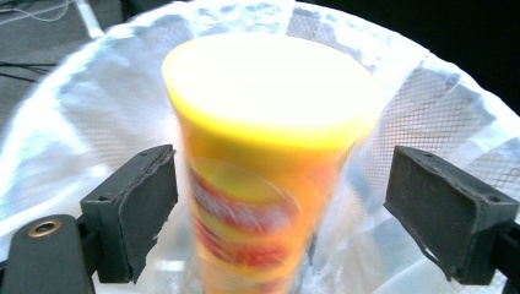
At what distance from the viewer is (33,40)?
1425mm

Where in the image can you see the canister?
(263,166)

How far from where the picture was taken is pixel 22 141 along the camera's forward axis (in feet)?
0.336

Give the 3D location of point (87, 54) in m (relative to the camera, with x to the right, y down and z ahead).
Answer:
(-0.086, -0.046, 0.131)

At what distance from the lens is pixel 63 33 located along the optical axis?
58.67 inches

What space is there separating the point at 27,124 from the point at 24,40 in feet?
6.052

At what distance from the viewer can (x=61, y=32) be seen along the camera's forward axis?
1493 mm

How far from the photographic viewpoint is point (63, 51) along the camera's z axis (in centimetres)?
141.1

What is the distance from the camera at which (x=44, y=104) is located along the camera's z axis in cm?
11.2

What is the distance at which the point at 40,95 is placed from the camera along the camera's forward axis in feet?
0.372

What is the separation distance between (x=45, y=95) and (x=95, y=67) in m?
0.028

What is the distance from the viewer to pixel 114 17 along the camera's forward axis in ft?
5.373

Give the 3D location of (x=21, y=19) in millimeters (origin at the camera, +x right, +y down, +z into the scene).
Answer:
(-1360, -732, 1510)
